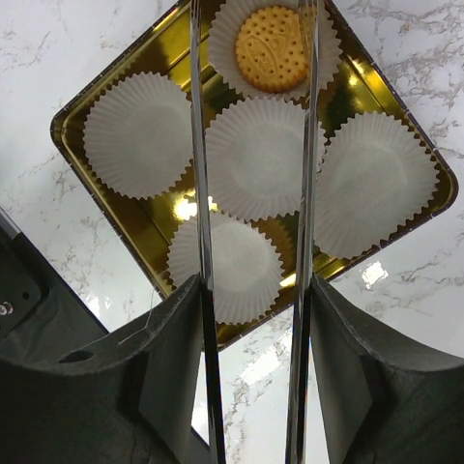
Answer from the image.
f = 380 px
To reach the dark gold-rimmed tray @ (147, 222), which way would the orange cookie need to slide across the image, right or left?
left
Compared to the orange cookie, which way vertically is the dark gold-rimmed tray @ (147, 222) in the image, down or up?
down
